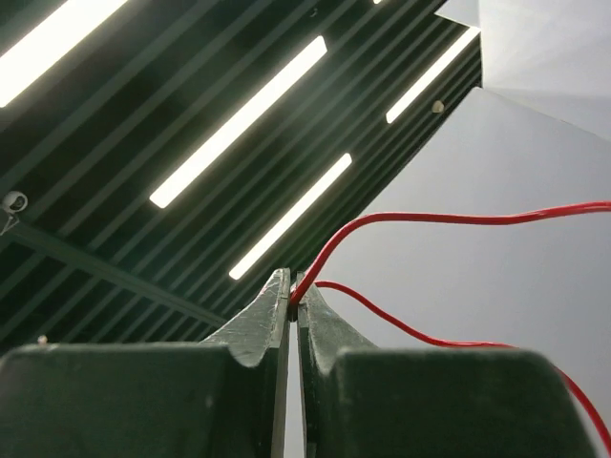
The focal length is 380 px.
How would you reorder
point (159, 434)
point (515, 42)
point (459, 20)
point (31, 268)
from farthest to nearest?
point (31, 268), point (459, 20), point (515, 42), point (159, 434)

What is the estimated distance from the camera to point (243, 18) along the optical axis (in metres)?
1.760

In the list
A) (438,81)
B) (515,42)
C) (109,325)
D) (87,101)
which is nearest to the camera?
(515,42)

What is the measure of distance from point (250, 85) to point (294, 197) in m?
0.701

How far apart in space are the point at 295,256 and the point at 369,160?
2.833 ft

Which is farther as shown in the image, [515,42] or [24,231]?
[24,231]

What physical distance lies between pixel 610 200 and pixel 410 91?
6.715ft

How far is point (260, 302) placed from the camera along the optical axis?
103 millimetres

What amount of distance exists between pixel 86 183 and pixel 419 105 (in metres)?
2.210

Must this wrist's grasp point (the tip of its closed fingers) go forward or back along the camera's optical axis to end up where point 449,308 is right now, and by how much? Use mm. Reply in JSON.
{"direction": "forward", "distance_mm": 491}

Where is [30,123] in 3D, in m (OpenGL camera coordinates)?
(-1.144, 0.465, -1.579)

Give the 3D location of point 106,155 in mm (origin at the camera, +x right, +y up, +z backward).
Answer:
(-918, 371, -1782)

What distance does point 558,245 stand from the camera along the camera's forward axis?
2.060 ft

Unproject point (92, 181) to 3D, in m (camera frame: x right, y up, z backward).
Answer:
(-1.005, 0.247, -1.815)

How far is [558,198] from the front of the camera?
2.150ft

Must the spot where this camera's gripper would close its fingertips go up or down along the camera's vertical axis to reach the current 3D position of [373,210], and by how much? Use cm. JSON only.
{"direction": "up", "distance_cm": 6.3}

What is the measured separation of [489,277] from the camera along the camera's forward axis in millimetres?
641

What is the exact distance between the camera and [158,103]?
177.7 cm

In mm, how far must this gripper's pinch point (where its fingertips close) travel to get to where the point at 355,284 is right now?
575

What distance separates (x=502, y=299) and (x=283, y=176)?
161.8 cm

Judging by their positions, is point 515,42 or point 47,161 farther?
point 47,161

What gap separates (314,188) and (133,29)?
126.3 cm

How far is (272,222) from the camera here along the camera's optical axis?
7.634 feet

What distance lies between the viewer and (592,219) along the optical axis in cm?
62.8

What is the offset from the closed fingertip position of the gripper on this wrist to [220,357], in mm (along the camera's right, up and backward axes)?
(-7, 5, 110)

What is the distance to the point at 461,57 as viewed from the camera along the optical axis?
2.718m

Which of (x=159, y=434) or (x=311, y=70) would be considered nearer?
(x=159, y=434)
